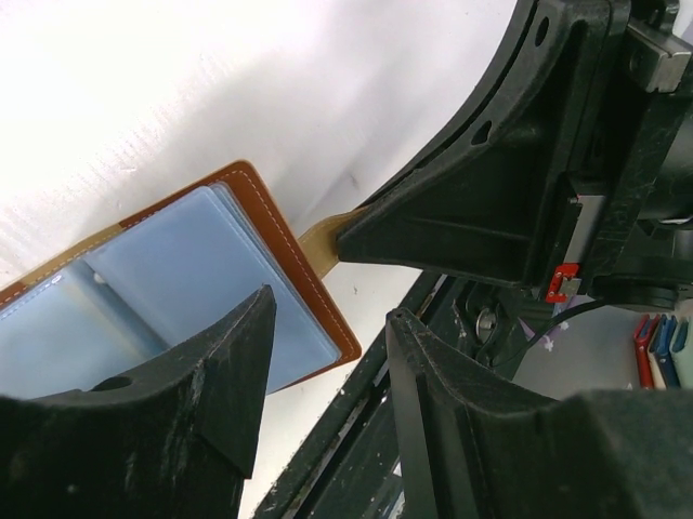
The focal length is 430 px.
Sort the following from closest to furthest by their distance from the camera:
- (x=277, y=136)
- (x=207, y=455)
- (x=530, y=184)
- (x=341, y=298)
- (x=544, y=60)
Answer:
1. (x=207, y=455)
2. (x=544, y=60)
3. (x=530, y=184)
4. (x=277, y=136)
5. (x=341, y=298)

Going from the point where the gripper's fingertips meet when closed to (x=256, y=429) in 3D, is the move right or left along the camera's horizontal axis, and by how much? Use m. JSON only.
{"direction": "left", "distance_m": 0.020}

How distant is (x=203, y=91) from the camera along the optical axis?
19.8 cm

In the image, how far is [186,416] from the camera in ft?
0.227

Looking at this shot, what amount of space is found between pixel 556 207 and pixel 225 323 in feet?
0.368

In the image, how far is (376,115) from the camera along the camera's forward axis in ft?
0.888

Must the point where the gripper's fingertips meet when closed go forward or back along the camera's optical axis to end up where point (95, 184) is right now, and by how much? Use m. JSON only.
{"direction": "forward", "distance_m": 0.020}

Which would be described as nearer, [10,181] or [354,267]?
[10,181]

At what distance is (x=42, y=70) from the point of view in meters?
0.158

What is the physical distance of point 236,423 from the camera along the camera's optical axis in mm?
99

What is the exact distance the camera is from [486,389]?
76mm

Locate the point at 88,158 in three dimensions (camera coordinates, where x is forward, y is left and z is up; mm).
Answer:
(168, 104, 43)

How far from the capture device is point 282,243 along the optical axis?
0.541 feet

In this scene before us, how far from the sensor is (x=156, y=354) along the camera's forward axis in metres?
0.175

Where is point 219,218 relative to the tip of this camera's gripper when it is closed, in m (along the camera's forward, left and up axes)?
(0.004, 0.041, 0.035)

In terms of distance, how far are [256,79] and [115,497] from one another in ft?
0.672

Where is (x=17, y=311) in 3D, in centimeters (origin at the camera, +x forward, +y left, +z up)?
(14.8, 11.7, -1.7)

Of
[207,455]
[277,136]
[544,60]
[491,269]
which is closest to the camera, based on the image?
[207,455]

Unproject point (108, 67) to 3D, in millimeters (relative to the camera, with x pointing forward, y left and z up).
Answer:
(172, 99, 81)

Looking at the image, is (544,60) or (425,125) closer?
(544,60)

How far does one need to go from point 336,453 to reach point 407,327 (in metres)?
0.175

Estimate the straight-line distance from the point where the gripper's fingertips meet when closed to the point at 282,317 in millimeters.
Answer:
30

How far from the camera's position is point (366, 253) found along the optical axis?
18.6 cm

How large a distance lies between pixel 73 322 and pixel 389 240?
126 millimetres

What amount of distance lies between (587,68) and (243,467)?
140mm

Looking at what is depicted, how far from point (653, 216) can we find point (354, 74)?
0.597 feet

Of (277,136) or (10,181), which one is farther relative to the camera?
(277,136)
